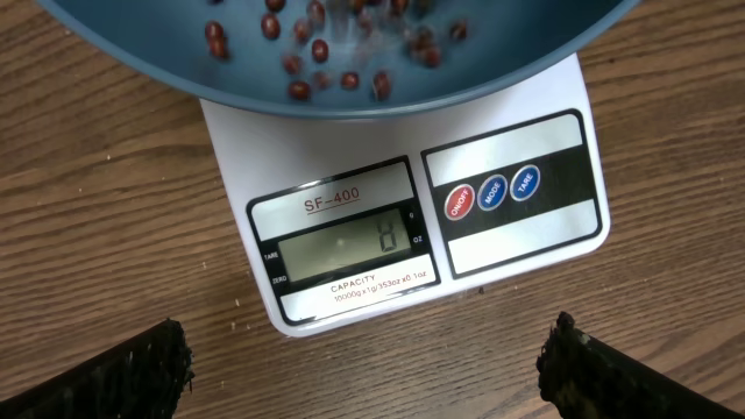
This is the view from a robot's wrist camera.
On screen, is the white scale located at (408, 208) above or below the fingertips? above
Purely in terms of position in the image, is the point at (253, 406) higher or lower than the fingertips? lower
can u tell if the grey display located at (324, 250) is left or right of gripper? left
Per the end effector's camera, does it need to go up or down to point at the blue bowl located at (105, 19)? up
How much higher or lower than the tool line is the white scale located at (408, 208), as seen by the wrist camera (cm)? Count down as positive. -0.4
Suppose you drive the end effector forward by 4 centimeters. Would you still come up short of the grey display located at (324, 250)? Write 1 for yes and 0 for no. 1
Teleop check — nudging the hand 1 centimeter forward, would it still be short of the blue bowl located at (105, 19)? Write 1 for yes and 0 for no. 1
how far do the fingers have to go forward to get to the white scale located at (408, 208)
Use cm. 7.0
